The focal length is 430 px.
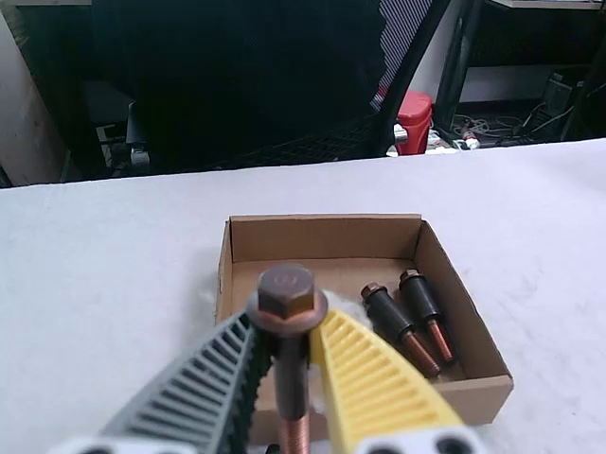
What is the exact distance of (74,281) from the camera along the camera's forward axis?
1.124ft

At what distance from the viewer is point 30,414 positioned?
0.259m

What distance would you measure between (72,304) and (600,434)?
1.210 feet

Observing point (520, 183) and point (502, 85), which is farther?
point (502, 85)

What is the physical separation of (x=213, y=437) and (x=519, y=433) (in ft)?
0.801

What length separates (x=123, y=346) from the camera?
11.76 inches

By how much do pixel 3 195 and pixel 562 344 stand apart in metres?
0.509

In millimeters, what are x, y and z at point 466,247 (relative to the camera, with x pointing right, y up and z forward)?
(147, -17, 388)

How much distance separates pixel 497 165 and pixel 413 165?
0.098 metres

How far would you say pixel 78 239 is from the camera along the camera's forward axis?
380 mm

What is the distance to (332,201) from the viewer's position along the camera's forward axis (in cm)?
43.8

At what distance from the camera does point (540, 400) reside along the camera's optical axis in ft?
0.900

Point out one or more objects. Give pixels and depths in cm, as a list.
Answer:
- copper bolt (286, 296): 11.0 cm
- box (322, 237): 36.5 cm

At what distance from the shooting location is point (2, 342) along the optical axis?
29.6cm

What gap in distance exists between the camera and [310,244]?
370 mm

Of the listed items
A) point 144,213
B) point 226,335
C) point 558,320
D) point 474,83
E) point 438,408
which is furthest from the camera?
point 474,83

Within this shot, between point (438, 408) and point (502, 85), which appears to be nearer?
point (438, 408)

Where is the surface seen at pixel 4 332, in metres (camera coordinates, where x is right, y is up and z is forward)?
(-0.213, -0.074, 0.303)
